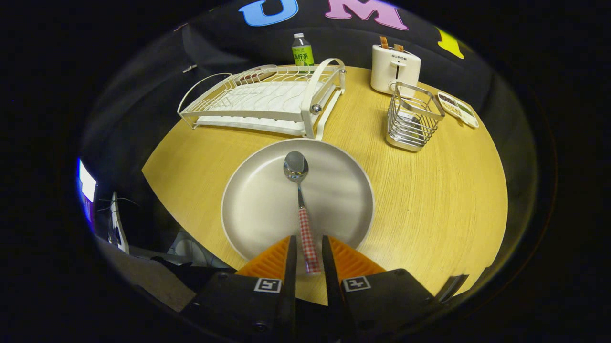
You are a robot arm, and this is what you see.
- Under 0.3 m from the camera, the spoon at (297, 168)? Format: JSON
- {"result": true}
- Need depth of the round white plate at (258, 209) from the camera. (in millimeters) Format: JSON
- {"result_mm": 191}
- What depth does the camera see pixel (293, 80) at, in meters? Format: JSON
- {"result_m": 0.397}
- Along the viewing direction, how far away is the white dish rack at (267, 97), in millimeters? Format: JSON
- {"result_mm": 351}
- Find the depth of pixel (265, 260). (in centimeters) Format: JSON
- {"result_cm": 9.6}
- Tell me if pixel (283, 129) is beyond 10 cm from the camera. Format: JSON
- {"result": true}
